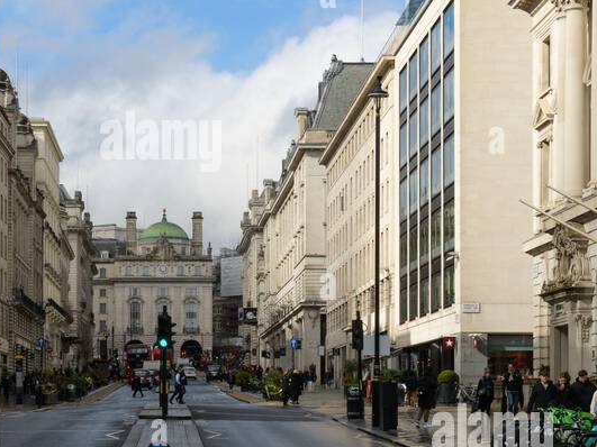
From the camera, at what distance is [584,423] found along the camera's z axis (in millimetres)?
26442

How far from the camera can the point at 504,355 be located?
223ft

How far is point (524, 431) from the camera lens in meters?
27.6

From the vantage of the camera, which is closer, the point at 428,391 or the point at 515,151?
the point at 428,391

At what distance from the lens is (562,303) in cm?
4848

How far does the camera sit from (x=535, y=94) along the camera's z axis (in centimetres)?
5435

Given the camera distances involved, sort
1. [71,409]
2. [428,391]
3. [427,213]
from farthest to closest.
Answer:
[427,213] → [71,409] → [428,391]

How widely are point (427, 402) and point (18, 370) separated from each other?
37.2 metres

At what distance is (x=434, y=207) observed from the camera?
246ft

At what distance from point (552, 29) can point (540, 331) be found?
9.85 meters

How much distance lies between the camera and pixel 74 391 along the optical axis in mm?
78111

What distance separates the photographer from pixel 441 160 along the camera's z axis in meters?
73.2

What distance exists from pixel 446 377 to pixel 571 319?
13686 millimetres

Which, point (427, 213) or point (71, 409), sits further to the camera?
point (427, 213)

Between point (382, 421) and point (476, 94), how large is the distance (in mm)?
27380

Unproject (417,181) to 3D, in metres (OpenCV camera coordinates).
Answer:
(6.05, -2.16, 80.69)

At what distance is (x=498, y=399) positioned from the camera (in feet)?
203

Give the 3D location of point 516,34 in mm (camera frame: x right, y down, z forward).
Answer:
(9168, -8008, 66928)

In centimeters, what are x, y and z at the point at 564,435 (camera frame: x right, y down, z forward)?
(433, 346, 2607)

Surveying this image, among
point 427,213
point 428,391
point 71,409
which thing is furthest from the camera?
point 427,213

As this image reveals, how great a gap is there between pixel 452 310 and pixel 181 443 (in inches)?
1423

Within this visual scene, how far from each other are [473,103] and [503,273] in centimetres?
731
